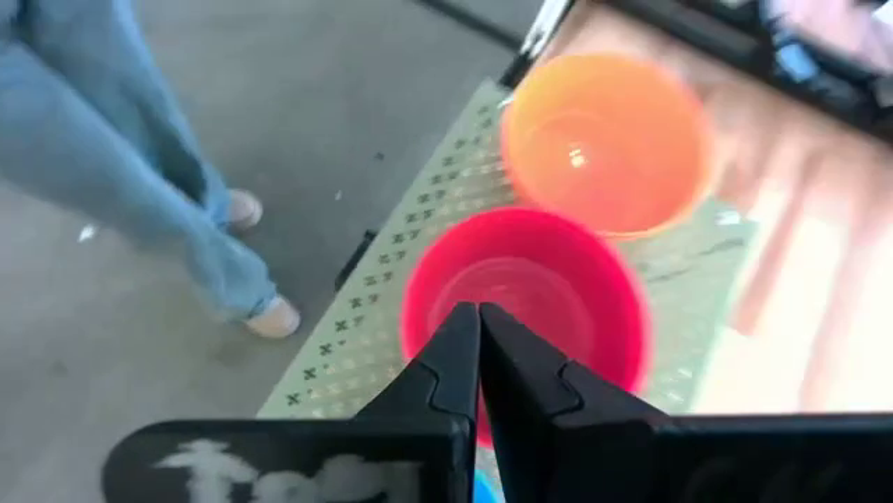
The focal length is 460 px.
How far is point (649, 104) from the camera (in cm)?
27.8
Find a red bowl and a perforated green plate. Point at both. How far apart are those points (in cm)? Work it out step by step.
Red bowl: at (519, 259), depth ≈ 26.6 cm
Perforated green plate: at (687, 260), depth ≈ 29.4 cm
Difference in the image plane ≈ 11.4 cm
Depth difference = 29.4 − 26.6 = 2.8 cm
Distance = √(difference in the image plane² + depth difference²) = √(11.4² + 2.8²) = 11.7 cm
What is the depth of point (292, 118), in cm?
138.7
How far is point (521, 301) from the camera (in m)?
0.270
